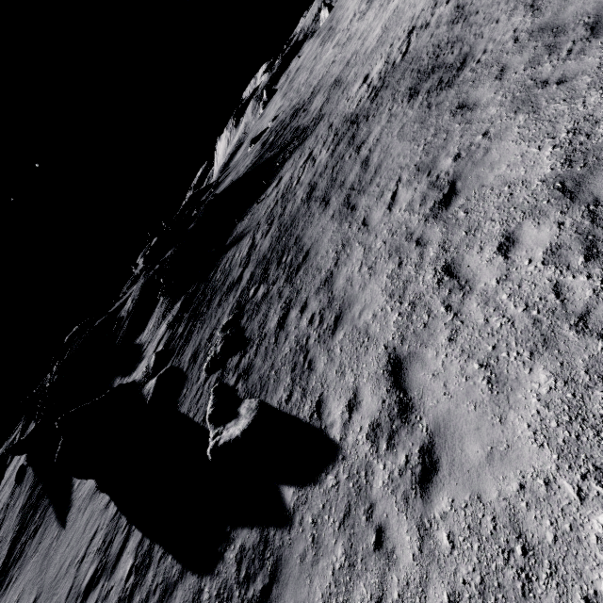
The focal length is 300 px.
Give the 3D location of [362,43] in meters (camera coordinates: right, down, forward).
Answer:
(5.12, -21.73, 25.42)

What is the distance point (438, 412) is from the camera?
4.81 meters

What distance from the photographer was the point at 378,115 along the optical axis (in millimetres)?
13320

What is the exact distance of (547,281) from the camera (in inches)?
176

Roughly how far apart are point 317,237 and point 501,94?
660cm

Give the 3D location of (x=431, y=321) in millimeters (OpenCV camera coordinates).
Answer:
(2481, 388, 5773)

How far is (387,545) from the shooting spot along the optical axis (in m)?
4.43

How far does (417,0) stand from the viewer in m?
17.9

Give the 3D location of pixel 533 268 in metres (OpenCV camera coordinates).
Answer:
(3.65, -0.51, 4.73)

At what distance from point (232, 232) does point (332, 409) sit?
18.9 meters

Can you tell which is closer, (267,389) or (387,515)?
(387,515)

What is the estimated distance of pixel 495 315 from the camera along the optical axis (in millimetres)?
4859

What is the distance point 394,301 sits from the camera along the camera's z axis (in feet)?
22.3

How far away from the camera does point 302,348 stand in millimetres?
8703

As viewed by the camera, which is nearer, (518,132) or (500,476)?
(500,476)

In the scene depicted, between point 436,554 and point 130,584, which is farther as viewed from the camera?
point 130,584

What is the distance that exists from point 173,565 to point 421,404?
8038mm

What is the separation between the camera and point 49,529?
59.3 feet

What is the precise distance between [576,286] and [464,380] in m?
1.98

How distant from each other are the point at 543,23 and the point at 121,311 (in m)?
42.3

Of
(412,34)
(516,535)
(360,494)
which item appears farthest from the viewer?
(412,34)

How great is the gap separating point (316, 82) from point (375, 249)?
38290 mm

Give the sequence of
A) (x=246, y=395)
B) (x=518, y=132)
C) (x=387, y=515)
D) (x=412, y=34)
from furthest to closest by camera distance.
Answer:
(x=412, y=34) → (x=246, y=395) → (x=518, y=132) → (x=387, y=515)
